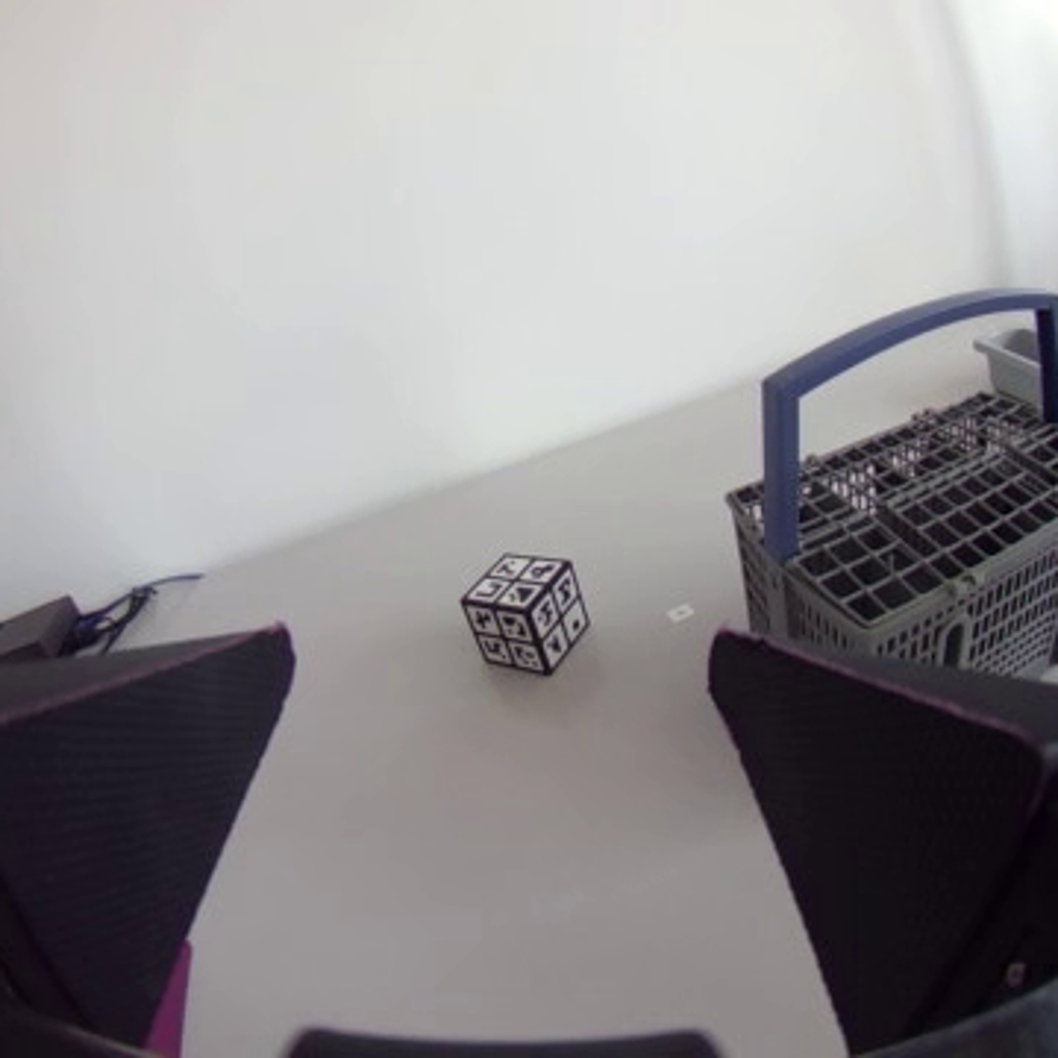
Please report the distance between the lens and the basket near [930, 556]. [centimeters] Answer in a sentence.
Along the camera's viewing axis, the basket near [930, 556] is 25.6 centimeters out.

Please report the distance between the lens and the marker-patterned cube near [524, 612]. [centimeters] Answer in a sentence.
Along the camera's viewing axis, the marker-patterned cube near [524, 612] is 43.7 centimeters out.

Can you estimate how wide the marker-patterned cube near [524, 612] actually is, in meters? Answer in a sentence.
For the marker-patterned cube near [524, 612], the width is 0.092 meters.

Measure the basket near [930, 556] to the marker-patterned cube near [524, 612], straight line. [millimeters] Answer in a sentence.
A straight line from the basket near [930, 556] to the marker-patterned cube near [524, 612] would be 260 millimeters long.

